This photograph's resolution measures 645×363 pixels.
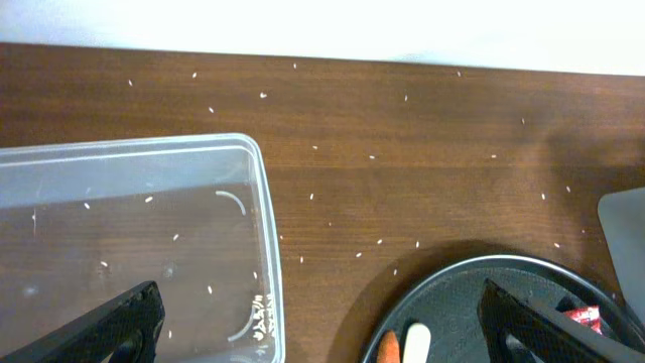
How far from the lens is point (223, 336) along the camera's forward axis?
307mm

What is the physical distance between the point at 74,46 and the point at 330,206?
348 millimetres

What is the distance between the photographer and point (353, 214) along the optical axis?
1.195 ft

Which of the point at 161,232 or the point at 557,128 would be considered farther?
the point at 557,128

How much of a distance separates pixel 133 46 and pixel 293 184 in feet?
0.822

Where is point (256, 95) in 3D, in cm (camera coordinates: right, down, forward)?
(-7.9, -10.3, 39.0)

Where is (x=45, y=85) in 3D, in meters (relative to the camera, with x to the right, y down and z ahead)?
(-0.304, -0.106, 0.355)

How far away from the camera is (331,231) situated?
0.354 m

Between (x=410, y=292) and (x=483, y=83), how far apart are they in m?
0.304

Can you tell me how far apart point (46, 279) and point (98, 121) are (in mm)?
165

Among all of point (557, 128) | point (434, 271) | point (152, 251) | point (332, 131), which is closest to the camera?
point (152, 251)

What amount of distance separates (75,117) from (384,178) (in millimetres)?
347

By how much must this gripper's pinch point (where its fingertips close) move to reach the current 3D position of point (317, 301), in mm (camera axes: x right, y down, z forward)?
(-4, 88, 236)

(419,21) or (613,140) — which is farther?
(613,140)

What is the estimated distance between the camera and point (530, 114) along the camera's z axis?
445 mm

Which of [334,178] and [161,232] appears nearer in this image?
[161,232]

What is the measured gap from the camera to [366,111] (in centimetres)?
40.6

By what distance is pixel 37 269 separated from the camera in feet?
0.983

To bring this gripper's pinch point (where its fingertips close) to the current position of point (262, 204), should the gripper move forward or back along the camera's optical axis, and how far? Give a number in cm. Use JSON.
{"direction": "forward", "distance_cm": 15.8}

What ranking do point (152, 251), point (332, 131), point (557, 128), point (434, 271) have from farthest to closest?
point (557, 128) → point (332, 131) → point (434, 271) → point (152, 251)

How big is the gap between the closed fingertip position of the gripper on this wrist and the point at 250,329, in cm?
25.1

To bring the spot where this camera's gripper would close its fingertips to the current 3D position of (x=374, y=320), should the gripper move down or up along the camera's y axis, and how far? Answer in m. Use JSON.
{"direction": "down", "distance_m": 0.108}

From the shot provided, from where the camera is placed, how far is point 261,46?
0.394 metres

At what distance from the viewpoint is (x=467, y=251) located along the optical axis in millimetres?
372

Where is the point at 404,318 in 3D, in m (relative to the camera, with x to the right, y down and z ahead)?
(0.083, 0.139, 0.334)

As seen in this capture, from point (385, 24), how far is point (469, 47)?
0.415 ft

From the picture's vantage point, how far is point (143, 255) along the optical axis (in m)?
0.317
